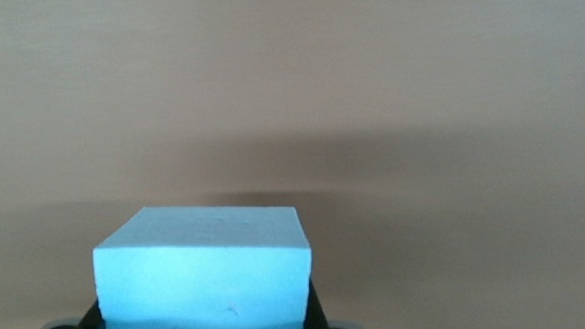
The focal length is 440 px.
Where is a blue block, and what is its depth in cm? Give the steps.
Pixel: (202, 286)
Endpoints: (100, 306), (306, 306)
Size in pixels = 306 − 100 = 206 px
Real size ≈ 5.9 cm
Distance from the camera = focal length × real size / size in pixels = 440 × 5.9 / 206 = 12.6 cm
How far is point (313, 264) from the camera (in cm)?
26.6
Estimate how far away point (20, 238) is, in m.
0.257
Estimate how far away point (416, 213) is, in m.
0.266
